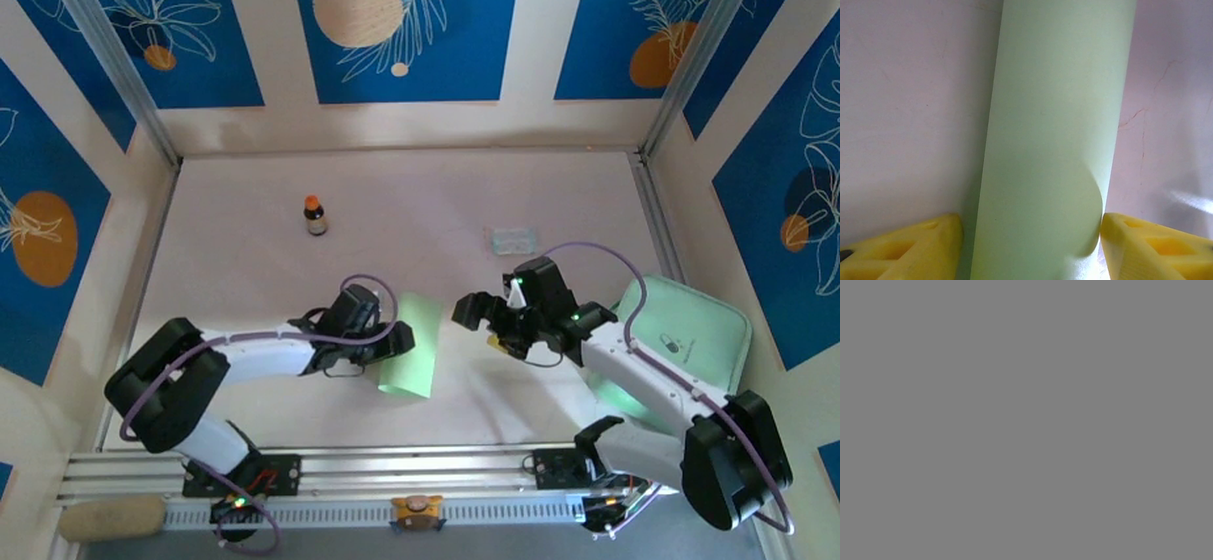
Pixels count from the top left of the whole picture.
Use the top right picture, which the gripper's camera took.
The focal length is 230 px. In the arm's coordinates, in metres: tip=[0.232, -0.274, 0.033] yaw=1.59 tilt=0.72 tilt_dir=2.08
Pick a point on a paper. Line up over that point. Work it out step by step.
Paper: pixel (1055, 117)
Going straight down, the gripper lands at: (1030, 225)
Gap right in the picture ≈ 0.002 m
Gap up in the picture ≈ 0.044 m
Picture right, in the arm's axes = (cos(yaw), sin(yaw)) = (cos(1.59), sin(1.59)) = (-0.019, 1.000)
Picture up, in the arm's axes = (-sin(yaw), cos(yaw)) = (-1.000, -0.019)
Move = gap right × picture right + gap up × picture up = 0.002 × (-0.019, 1.000) + 0.044 × (-1.000, -0.019) = (-0.044, 0.001) m
New position = tip + move = (0.232, -0.274) + (-0.044, 0.001) = (0.188, -0.273) m
Distance to move = √((-0.044)² + 0.001²) = 0.044 m
Lined up before the move (within 0.02 m)? 0.044 ≥ 0.02, so no
